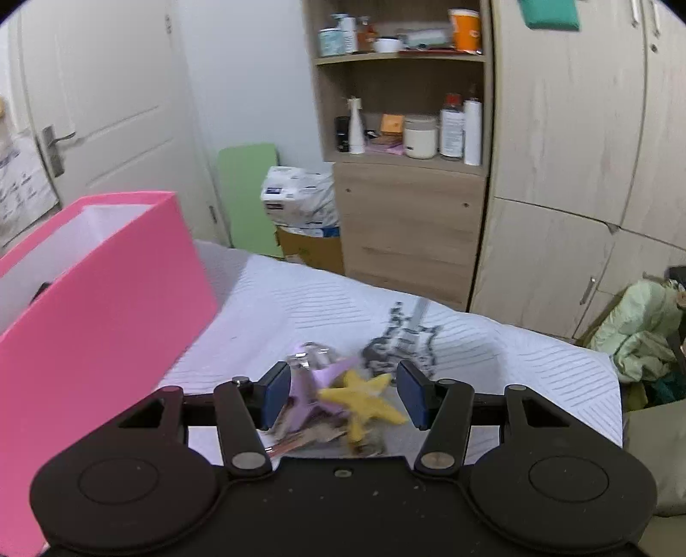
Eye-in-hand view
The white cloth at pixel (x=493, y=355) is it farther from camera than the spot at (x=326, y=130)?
no
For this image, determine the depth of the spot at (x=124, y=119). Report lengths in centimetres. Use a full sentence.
In camera coordinates, the spot at (x=124, y=119) has a depth of 96.2 centimetres.
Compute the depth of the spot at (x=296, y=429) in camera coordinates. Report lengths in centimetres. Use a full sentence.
From the viewpoint of this photo, the spot at (x=296, y=429) is 17.3 centimetres away.
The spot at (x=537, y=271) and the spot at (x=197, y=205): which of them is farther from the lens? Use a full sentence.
Comparing the spot at (x=197, y=205) and the spot at (x=537, y=271), the more distant object is the spot at (x=197, y=205).
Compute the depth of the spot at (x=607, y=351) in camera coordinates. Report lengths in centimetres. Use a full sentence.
The spot at (x=607, y=351) sits 67.4 centimetres from the camera.
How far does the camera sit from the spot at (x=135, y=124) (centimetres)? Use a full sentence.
In this image, the depth of the spot at (x=135, y=124) is roughly 102.1 centimetres.
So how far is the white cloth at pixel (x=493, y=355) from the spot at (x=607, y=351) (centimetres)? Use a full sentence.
Going straight from the white cloth at pixel (x=493, y=355) to the spot at (x=607, y=351) covers 82.0 centimetres.
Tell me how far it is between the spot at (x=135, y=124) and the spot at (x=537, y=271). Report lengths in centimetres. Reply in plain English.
Straight-line distance, the spot at (x=135, y=124) to the spot at (x=537, y=271): 165.0 centimetres.
